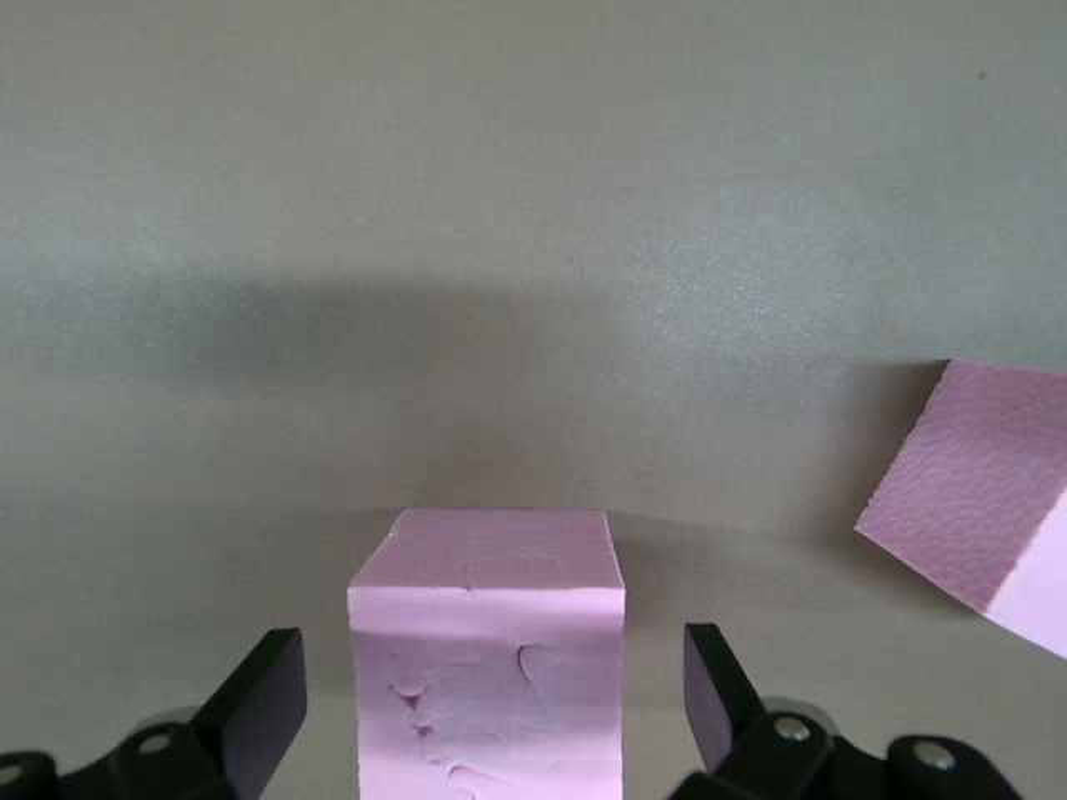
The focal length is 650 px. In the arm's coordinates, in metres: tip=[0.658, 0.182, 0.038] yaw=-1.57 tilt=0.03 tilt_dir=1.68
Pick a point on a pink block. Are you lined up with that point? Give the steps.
Pink block: at (487, 609)
Spot straight below the gripper: (495, 637)
Gap right in the image ≈ 0.000 m
Gap up in the image ≈ 0.015 m
Image right, in the arm's axes = (cos(yaw), sin(yaw)) = (cos(-1.57), sin(-1.57)) = (0.001, -1.000)
Image up, in the arm's axes = (-sin(yaw), cos(yaw)) = (1.000, 0.001)
Move = gap right × image right + gap up × image up = 0.000 × (0.001, -1.000) + 0.015 × (1.000, 0.001) = (0.015, 0.000) m
Goal = tip + move = (0.658, 0.182) + (0.015, 0.000) = (0.673, 0.182) m
Length of the move = √(0.015² + 0.000²) = 0.015 m
Lined up (within 0.02 m)? 0.015 < 0.02, so yes
